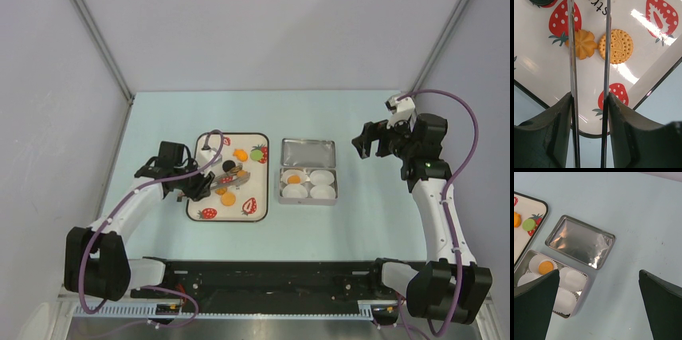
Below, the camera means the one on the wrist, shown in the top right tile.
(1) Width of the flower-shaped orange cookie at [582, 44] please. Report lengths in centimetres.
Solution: 3.0 centimetres
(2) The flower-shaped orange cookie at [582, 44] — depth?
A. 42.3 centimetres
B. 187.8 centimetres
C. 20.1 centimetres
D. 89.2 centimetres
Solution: C.
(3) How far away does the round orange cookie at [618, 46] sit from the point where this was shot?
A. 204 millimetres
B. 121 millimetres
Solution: A.
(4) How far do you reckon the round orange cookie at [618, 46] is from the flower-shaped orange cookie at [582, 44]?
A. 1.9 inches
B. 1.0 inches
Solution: A.
